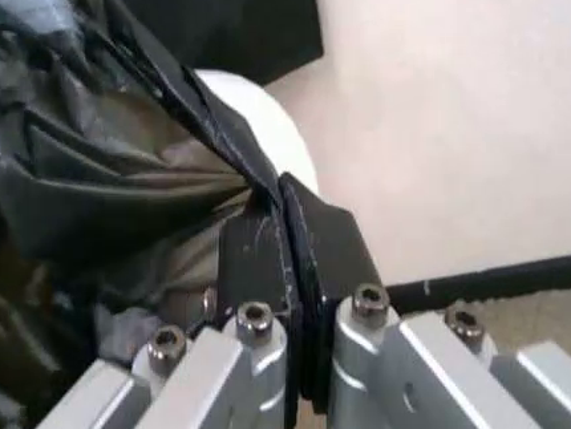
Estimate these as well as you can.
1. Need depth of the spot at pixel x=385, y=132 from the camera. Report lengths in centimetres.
Its depth is about 55.9 centimeters.
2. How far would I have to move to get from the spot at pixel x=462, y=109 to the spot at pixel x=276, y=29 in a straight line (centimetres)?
I'd say 24.4 centimeters.
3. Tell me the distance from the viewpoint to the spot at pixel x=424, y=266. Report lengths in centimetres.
Its depth is about 70.7 centimeters.
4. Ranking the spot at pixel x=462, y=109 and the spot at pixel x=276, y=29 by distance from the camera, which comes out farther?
The spot at pixel x=462, y=109 sits farther back.
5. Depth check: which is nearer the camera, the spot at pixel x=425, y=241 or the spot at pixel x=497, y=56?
The closer one is the spot at pixel x=497, y=56.
